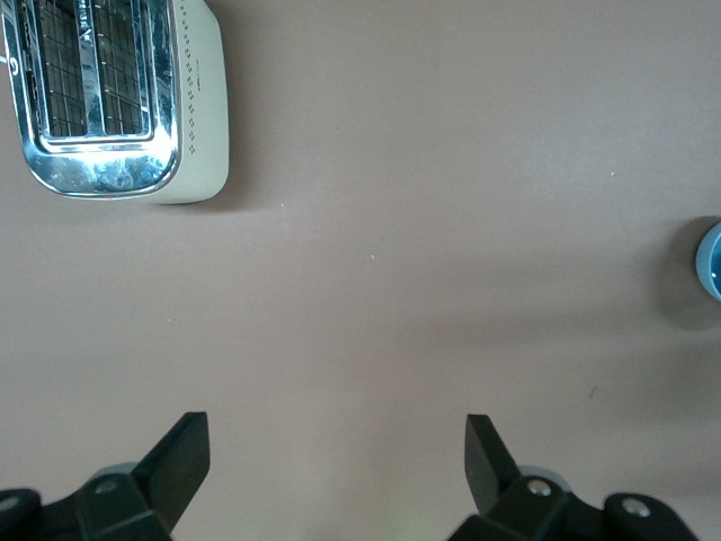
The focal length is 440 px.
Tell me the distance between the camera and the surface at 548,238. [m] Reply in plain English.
Around 0.595 metres.
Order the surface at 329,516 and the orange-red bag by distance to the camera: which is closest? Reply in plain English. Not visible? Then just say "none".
none
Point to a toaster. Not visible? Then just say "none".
114,95
